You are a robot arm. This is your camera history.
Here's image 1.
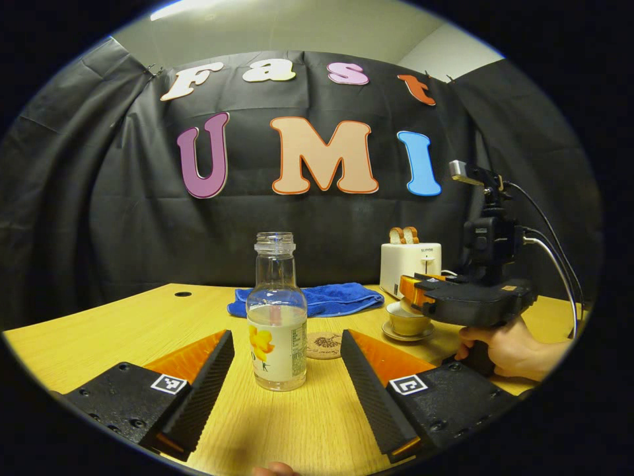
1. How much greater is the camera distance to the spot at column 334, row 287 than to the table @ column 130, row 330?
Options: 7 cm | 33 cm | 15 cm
33 cm
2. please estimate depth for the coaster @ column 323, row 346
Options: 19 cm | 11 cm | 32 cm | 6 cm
32 cm
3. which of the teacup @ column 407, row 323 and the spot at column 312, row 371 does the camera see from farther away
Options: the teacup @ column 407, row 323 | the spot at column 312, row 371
the teacup @ column 407, row 323
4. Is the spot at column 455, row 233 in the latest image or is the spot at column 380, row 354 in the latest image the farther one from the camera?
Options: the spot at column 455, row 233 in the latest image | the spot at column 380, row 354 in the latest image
the spot at column 455, row 233 in the latest image
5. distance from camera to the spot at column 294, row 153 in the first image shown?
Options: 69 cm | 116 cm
69 cm
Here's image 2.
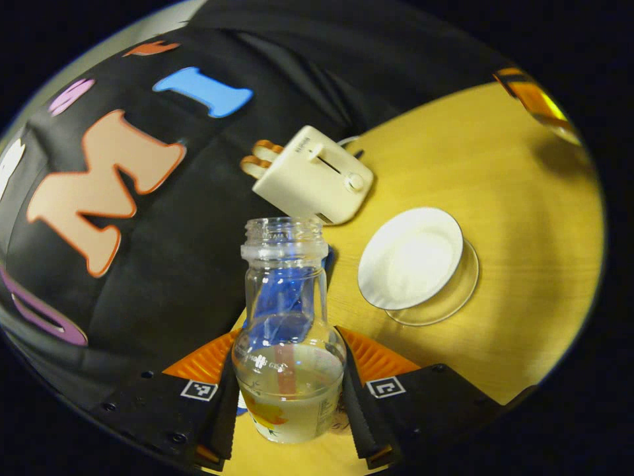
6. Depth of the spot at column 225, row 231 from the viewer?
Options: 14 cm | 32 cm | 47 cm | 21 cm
47 cm
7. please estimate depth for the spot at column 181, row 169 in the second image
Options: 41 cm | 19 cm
41 cm
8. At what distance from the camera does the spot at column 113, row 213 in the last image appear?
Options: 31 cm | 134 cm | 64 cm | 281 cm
31 cm
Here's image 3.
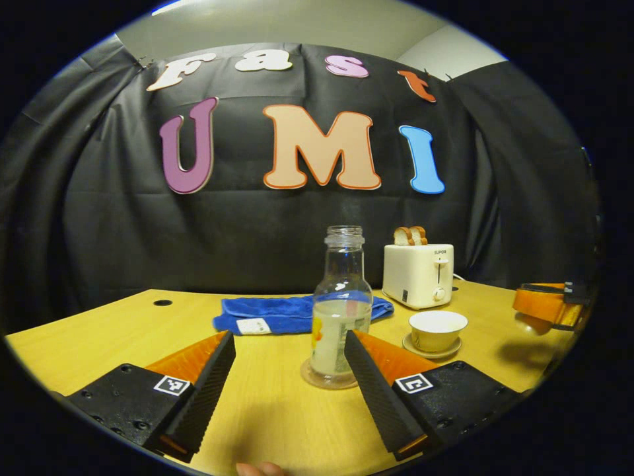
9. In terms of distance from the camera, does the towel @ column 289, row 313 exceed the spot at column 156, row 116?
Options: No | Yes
No
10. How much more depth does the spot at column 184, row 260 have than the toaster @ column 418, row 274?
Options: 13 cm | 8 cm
13 cm
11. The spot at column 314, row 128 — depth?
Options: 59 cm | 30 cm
59 cm
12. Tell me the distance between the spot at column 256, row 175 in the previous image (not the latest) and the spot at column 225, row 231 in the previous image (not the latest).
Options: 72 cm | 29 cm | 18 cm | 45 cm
18 cm
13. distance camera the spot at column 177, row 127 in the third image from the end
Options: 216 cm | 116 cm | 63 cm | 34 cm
63 cm
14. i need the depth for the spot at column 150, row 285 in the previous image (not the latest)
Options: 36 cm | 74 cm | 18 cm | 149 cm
36 cm
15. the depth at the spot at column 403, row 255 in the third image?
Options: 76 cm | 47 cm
47 cm
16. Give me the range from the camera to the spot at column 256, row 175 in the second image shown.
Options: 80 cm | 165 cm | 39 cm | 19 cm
39 cm
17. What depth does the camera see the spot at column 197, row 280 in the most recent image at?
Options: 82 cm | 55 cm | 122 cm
55 cm
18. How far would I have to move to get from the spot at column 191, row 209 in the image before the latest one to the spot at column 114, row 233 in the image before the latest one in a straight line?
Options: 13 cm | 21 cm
21 cm
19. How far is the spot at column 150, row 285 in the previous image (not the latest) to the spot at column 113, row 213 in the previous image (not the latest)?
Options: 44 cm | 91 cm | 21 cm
21 cm
